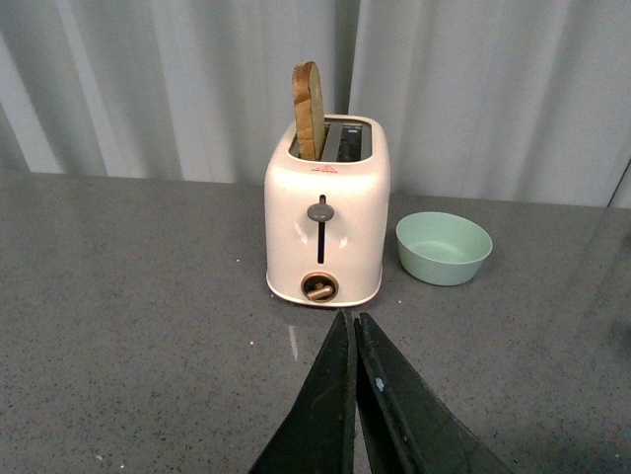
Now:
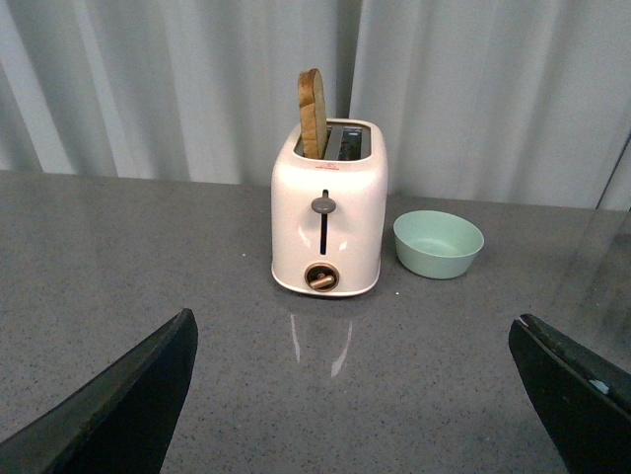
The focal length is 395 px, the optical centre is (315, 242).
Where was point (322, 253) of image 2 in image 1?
[320, 262]
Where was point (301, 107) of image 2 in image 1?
[296, 103]
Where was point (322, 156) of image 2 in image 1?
[320, 156]
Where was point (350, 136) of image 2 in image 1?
[349, 134]
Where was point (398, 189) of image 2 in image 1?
[400, 186]
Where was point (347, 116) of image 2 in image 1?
[346, 111]
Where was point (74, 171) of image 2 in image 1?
[61, 170]
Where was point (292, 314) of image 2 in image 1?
[288, 326]
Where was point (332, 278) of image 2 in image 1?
[331, 289]
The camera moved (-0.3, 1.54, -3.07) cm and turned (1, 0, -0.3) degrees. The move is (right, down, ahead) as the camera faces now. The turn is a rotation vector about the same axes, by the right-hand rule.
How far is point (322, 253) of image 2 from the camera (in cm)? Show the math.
In image 1: (320, 262)
Lens distortion: small
Without the rotation = (320, 262) rotated by (-1, 0, 0.3) degrees = (320, 269)
Shift in y = 269 - 253 = 16 px
Pixels from centre = 269 - 242 = 27 px
Depth = (focal length * move down - pixels from centre * move ahead) / shift = (395 * 1.54 - 27 * (-3.07)) / 16 = (608.3 - (-82.89)) / 16 = 691.19 / 16 = 43.2 cm
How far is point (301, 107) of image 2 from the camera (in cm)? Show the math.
In image 1: (296, 103)
Lens distortion: small
Without the rotation = (296, 103) rotated by (-1, 0, 0.3) degrees = (297, 111)
Shift in x = 297 - 301 = -4 px, too small to triangulate
Estimated depth: about 43.4 cm
